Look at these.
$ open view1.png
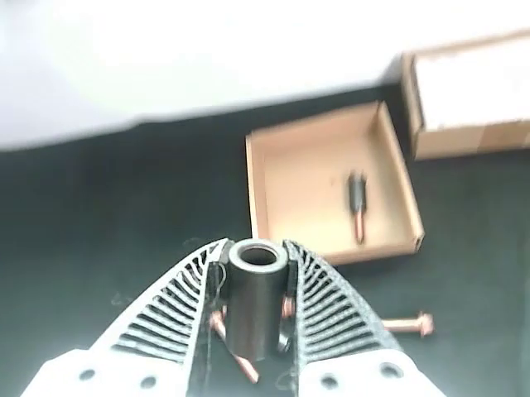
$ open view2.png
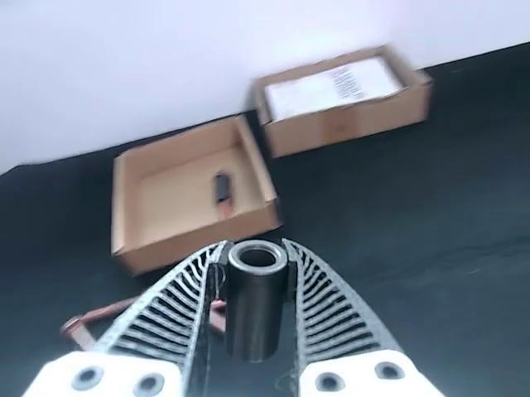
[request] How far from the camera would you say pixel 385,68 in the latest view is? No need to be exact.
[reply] 466 mm
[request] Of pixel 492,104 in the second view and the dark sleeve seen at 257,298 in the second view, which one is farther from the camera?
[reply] pixel 492,104 in the second view
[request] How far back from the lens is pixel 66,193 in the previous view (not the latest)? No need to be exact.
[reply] 532 mm
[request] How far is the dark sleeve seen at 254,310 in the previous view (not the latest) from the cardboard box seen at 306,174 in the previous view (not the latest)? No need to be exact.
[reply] 315 mm
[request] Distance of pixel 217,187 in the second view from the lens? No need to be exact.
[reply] 412 mm
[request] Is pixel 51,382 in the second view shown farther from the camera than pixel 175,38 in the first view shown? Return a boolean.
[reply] false
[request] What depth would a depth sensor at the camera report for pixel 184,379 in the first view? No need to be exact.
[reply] 76 mm
